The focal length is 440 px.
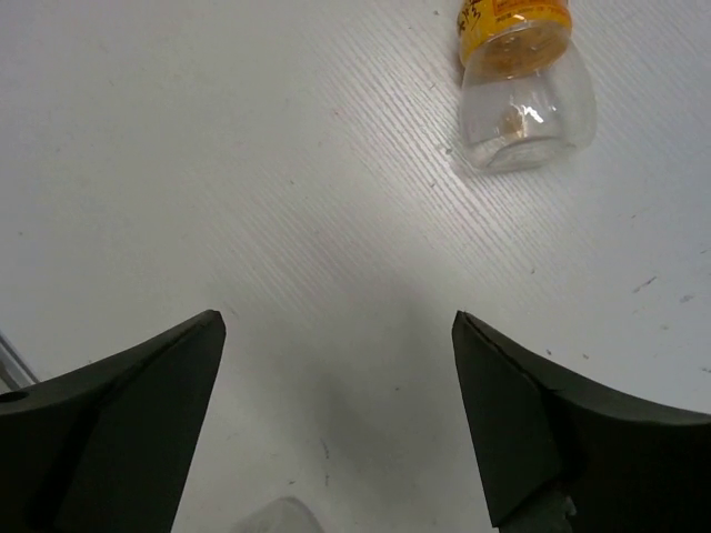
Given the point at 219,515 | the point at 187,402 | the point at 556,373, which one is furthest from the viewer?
the point at 219,515

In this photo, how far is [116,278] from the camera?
312 mm

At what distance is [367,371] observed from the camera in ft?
0.954

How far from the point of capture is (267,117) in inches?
11.19

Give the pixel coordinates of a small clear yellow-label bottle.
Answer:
[522, 90]

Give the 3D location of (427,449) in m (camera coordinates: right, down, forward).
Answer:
(0.048, 0.118, 0.290)

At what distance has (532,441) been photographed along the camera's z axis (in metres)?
0.086

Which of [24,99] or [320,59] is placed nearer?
[320,59]

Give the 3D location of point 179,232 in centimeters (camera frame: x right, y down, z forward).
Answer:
(-12.3, -2.8, 30.1)

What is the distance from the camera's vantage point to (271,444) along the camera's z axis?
307mm

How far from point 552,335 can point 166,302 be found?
0.261 m

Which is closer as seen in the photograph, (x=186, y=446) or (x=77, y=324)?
(x=186, y=446)

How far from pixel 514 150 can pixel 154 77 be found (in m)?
0.240

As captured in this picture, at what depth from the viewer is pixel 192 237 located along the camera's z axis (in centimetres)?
30.0

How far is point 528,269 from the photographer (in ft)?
0.883

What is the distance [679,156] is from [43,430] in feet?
1.030

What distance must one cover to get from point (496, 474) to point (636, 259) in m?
0.210

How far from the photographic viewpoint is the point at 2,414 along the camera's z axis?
0.200ft
